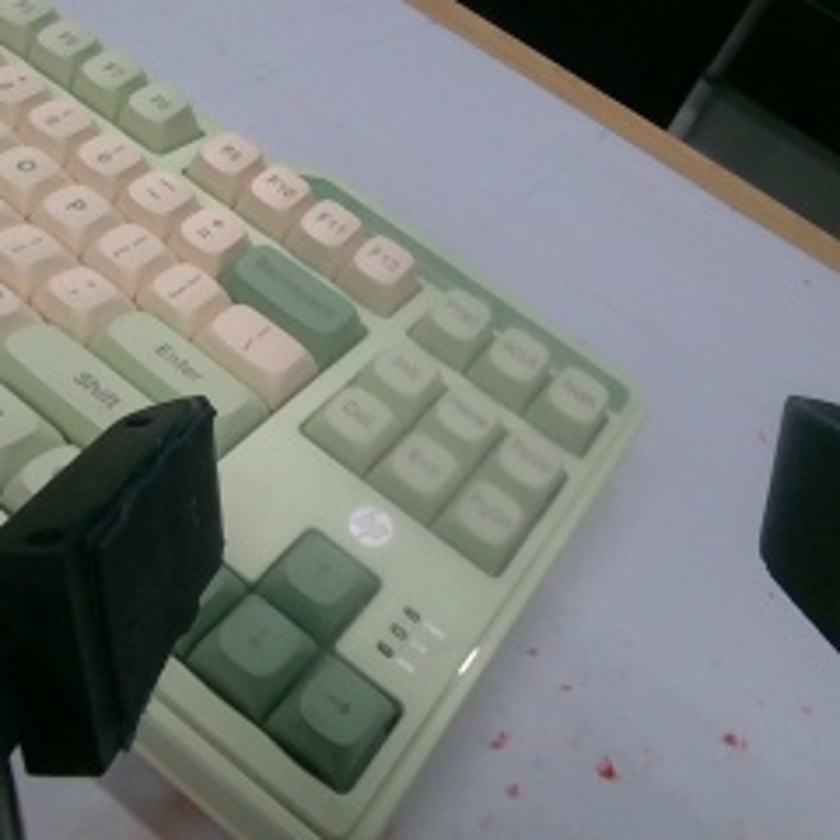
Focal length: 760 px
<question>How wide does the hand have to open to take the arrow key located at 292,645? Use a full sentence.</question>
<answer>A grasp on the arrow key located at 292,645 requires a jaw opening of about 1.6 centimeters.</answer>
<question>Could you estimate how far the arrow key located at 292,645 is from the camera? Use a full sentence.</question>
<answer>In camera coordinates, the arrow key located at 292,645 has a depth of 14.2 centimeters.</answer>
